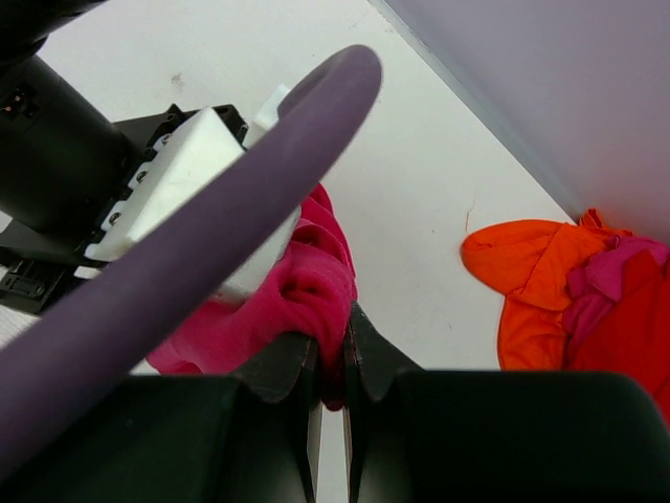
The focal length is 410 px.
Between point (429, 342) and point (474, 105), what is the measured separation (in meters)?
0.326

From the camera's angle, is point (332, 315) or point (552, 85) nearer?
point (332, 315)

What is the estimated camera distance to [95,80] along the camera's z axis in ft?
1.445

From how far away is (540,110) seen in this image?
0.525m

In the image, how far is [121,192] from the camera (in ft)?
0.540

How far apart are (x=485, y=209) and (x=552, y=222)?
0.101 metres

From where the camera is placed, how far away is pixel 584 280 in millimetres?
515

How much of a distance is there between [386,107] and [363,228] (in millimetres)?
161

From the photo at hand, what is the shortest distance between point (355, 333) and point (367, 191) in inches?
16.30

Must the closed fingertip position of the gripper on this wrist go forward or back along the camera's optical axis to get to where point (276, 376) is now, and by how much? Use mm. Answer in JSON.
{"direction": "back", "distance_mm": 70}

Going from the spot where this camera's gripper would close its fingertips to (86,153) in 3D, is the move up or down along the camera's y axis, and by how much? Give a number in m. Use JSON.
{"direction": "up", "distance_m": 0.058}

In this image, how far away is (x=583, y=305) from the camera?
0.509m

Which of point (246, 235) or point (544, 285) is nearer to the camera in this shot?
point (246, 235)

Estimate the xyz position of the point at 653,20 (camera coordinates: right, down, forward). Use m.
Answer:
(0.291, -0.207, 0.370)

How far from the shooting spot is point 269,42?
0.494 m

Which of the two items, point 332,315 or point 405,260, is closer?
point 332,315

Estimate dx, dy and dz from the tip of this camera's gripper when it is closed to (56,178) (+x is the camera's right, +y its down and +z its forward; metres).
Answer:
(-0.104, -0.048, 0.005)

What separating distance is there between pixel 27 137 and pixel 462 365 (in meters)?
0.499

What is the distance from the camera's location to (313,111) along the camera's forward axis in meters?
0.081

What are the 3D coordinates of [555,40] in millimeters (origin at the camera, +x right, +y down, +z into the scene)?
(243, -227, 442)

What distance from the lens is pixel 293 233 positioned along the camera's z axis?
0.473ft

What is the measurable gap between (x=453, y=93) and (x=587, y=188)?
228mm

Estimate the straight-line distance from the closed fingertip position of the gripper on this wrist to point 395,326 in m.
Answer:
0.366

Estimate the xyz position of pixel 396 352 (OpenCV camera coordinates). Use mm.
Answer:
(15, 23, 93)

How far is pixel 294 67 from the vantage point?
0.499 m

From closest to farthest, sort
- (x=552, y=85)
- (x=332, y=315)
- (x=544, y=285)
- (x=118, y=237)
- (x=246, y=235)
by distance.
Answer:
(x=246, y=235)
(x=332, y=315)
(x=118, y=237)
(x=552, y=85)
(x=544, y=285)

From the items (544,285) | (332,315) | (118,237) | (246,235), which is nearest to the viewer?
(246,235)
